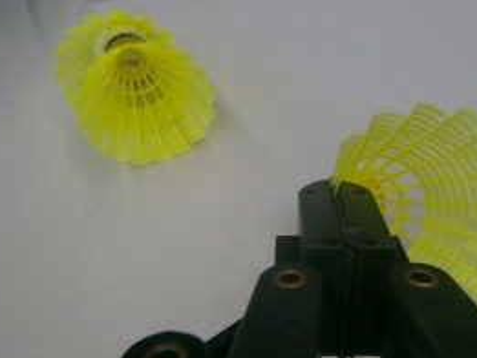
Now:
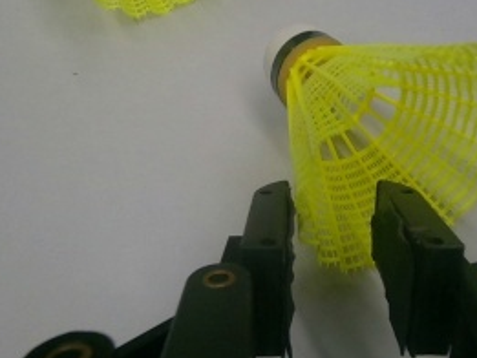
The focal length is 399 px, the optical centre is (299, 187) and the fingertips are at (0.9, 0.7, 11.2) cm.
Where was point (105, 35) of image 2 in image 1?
[116, 178]
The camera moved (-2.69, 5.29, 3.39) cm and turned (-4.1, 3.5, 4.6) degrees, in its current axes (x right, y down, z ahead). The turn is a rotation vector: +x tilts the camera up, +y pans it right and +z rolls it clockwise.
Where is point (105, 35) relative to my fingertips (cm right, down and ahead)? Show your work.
Match in image 1: (116, 178)
Lens distortion: small
With the camera's turn undone = (116, 178) rotated by (4.1, -3.5, -4.6) degrees = (84, 165)
Parallax in y = 165 - 35 = 130 px
Pixels from centre = 165 - 187 = -22 px
Depth = (focal length * move down - pixels from centre * move ahead) / parallax = (399 * 5.29 - (-22) * 3.39) / 130 = (2110.71 - (-74.58)) / 130 = 2185.29 / 130 = 16.8 cm
Right of the camera = (x - centre x) * depth / focal length = (105 - 299) * 16.8 / 399 = -8.2 cm
Down from the camera = (y - centre y) * depth / focal length = (35 - 187) * 16.8 / 399 = -6.4 cm
From the fingertips = (right, down, depth) - fingertips = (-8.2, -6.4, 16.8) - (0.9, 0.7, 11.2) = (-9.1, -7.1, 5.6) cm
Between the fingers? no
